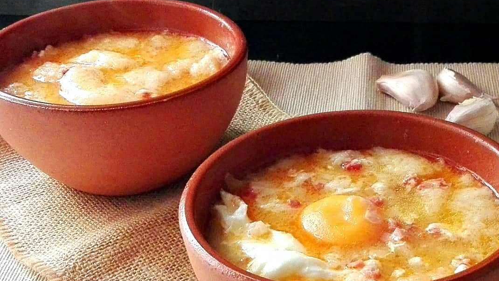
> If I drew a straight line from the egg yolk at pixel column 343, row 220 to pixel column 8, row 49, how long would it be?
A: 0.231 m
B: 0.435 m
A
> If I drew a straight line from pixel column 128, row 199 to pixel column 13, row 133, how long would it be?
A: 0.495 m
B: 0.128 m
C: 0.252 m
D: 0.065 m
D
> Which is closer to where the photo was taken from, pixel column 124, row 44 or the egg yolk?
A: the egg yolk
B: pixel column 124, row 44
A
